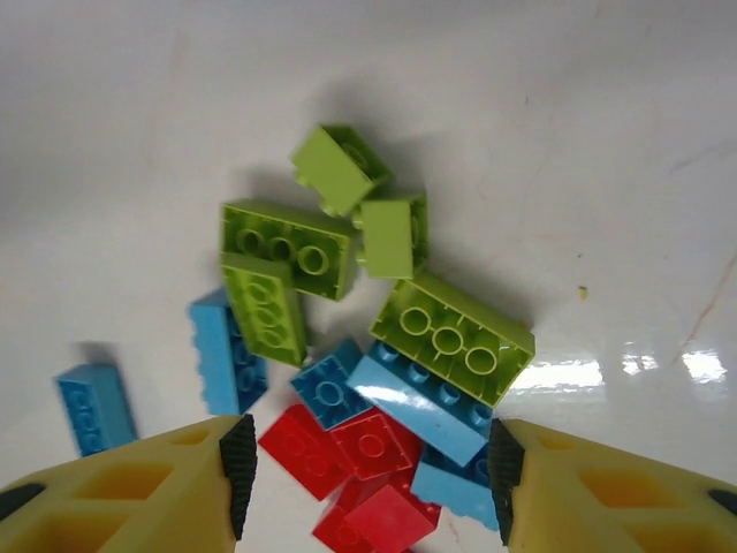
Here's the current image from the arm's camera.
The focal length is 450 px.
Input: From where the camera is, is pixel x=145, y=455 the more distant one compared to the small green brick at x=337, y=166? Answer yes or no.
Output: No.
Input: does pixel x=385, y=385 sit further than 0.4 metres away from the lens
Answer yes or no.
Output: No.
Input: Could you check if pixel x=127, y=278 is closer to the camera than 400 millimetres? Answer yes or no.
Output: Yes.
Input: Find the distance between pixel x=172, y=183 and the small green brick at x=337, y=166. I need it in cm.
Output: Straight line: 11.5 centimetres.
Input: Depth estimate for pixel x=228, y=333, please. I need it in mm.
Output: 220 millimetres, roughly.
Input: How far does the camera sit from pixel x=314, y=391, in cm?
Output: Close to 22.6 centimetres.
